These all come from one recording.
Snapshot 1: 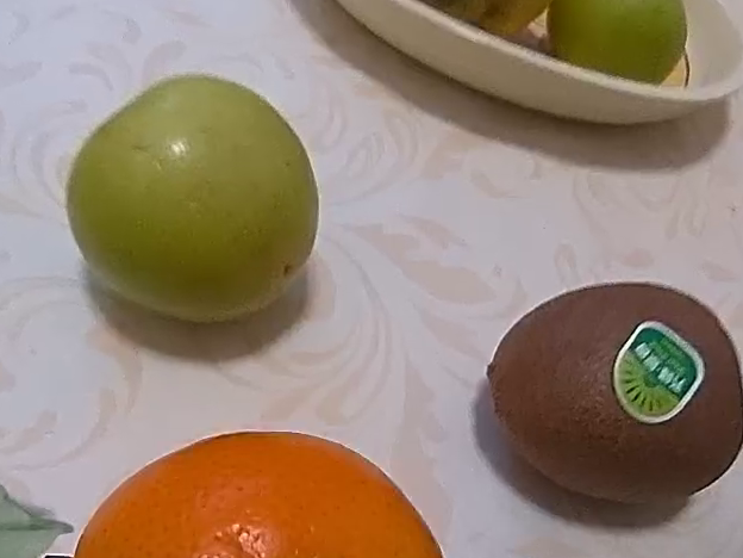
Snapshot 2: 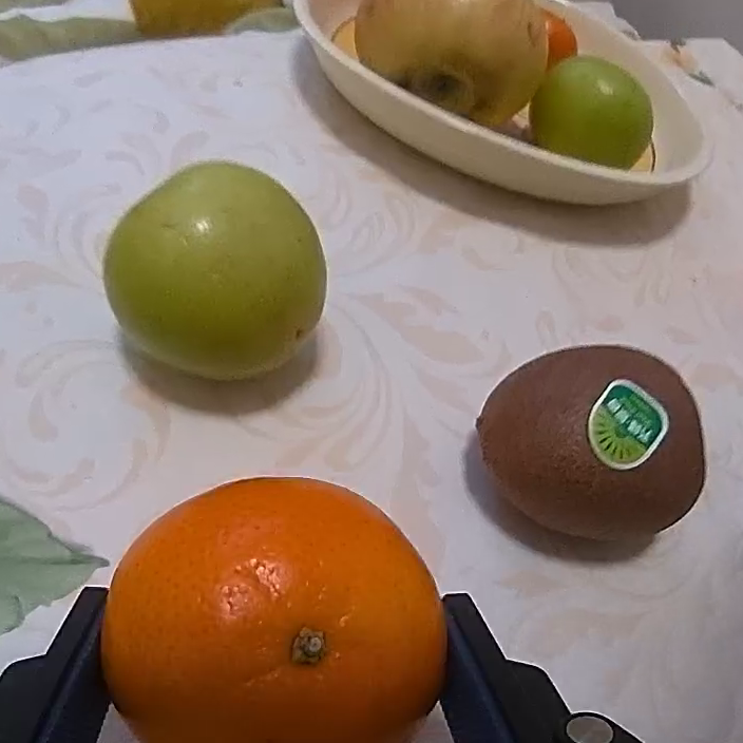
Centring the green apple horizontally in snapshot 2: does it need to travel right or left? Right.
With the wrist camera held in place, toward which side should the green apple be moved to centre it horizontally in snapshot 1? Right.
